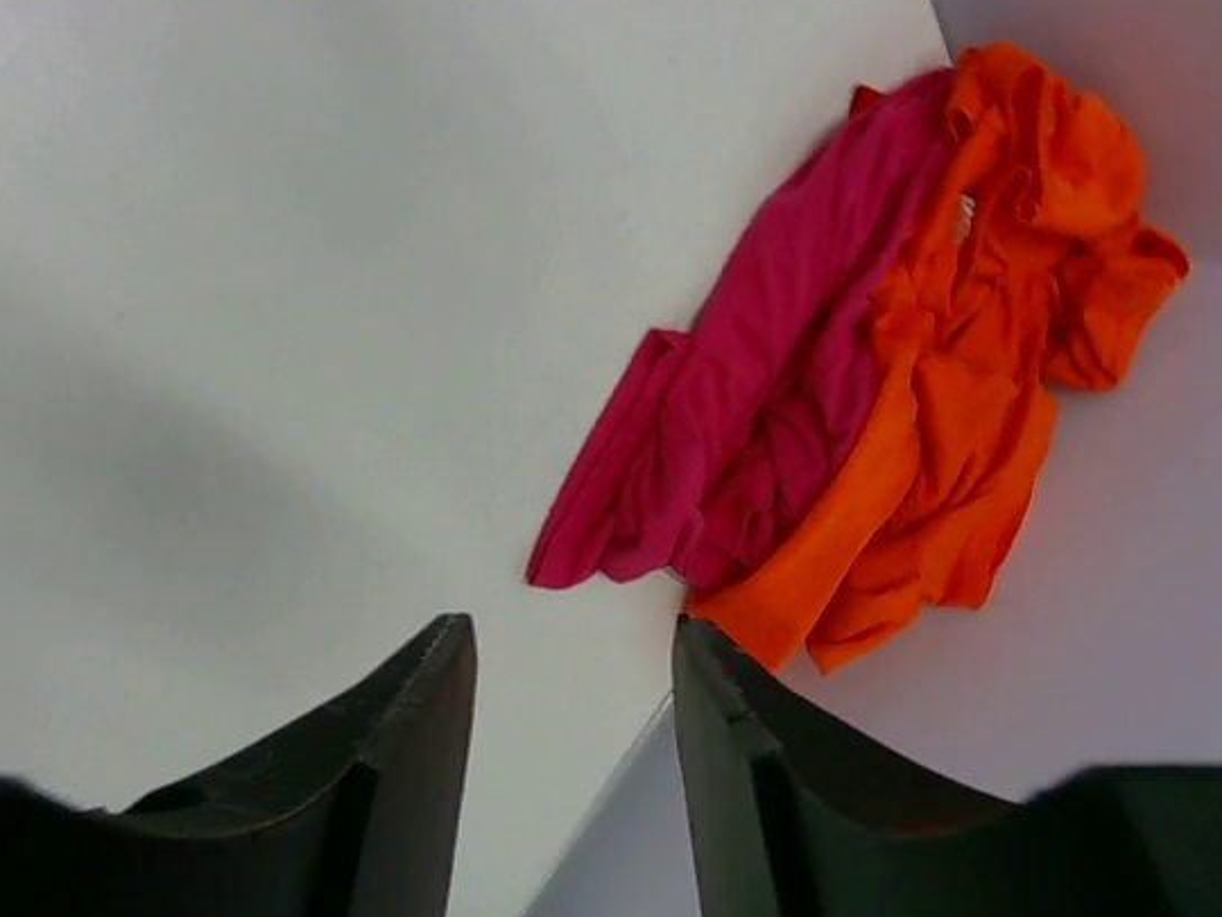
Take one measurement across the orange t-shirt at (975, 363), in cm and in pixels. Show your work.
Real size ≈ 36.1 cm
Endpoints: (824, 668), (1103, 106)
Size in pixels = √((1103 - 824)² + (668 - 106)²) = 627 px
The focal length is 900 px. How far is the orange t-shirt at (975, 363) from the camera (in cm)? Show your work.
Depth = focal length × real size / size in pixels = 900 × 36.1 / 627 = 51.8 cm
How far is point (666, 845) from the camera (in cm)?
57.9
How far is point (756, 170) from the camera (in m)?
0.467
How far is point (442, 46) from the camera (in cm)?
34.3
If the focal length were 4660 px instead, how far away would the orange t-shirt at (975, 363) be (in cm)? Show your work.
Depth = focal length × real size / size in pixels = 4660 × 36.1 / 627 = 268.3 cm
